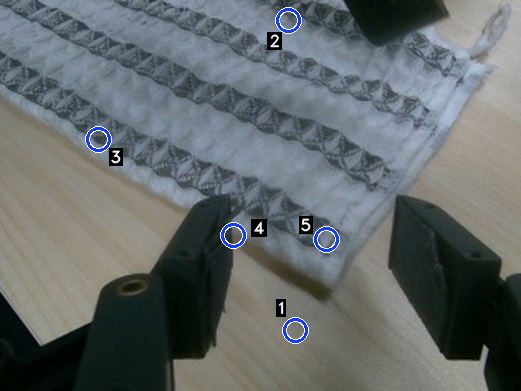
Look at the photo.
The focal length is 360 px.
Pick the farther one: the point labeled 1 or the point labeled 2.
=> the point labeled 2
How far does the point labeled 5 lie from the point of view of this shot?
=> 12.8 centimetres
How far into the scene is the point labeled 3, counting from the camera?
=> 15.5 centimetres
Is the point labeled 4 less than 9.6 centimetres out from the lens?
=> nope
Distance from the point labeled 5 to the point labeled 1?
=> 3.3 centimetres
